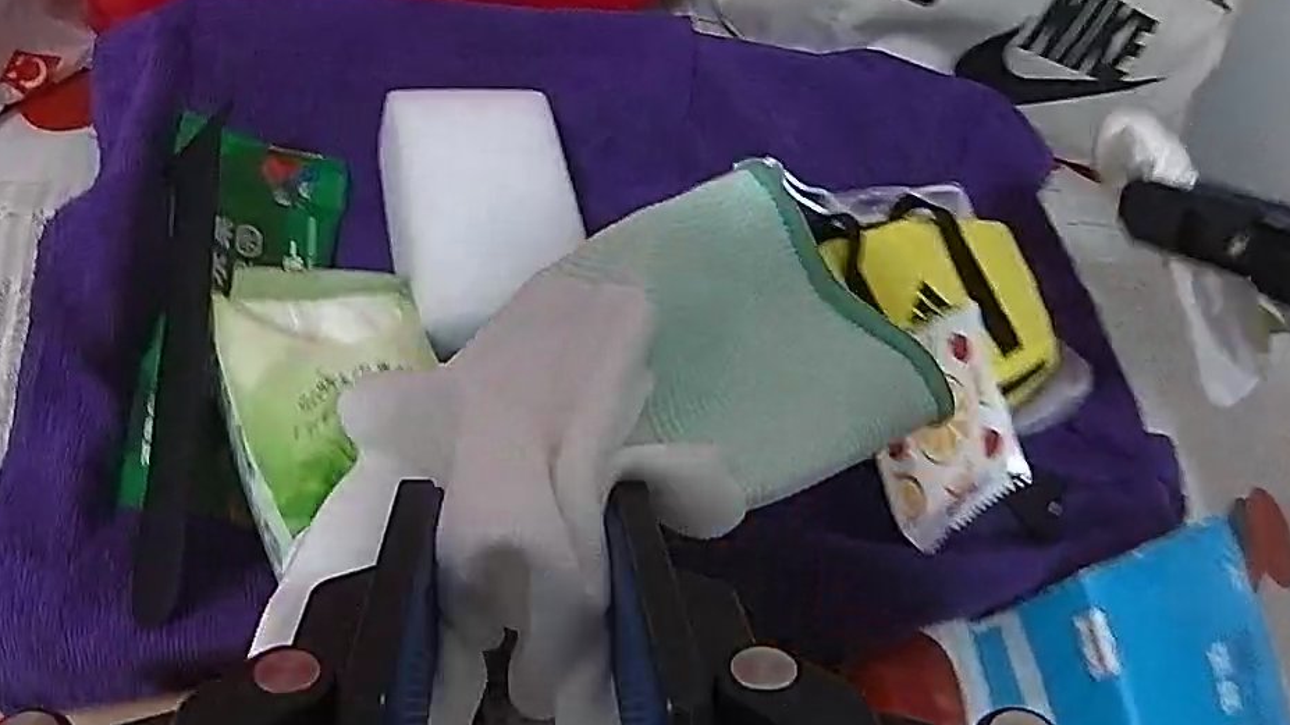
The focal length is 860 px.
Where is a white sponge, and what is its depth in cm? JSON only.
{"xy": [486, 201], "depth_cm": 23.3}
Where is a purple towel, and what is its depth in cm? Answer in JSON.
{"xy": [813, 103], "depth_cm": 30.3}
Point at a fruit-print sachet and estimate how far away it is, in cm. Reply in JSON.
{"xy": [952, 451], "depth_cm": 23.0}
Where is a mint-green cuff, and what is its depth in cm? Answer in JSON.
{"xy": [715, 319], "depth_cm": 16.0}
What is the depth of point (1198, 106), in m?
0.527
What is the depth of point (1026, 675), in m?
0.199
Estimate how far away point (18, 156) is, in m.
0.251
